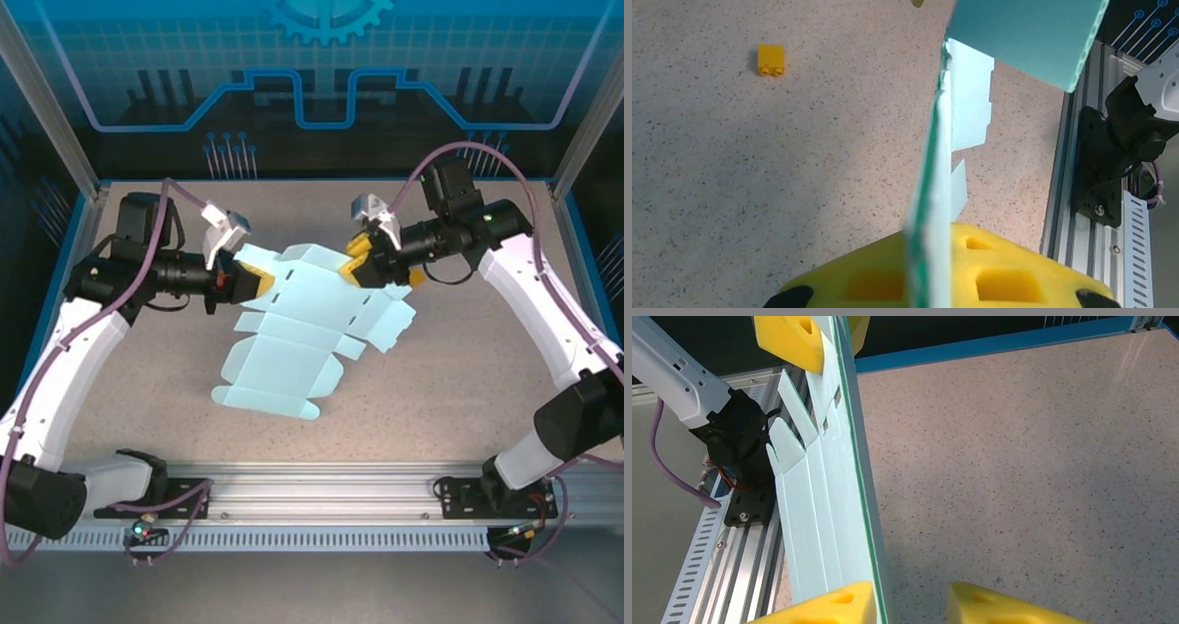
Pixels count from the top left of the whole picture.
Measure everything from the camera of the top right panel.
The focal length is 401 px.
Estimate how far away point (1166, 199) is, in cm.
58.8
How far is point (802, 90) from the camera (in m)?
0.501
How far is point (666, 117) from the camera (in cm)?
42.2
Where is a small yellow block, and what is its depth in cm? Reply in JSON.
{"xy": [771, 59], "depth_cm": 49.5}
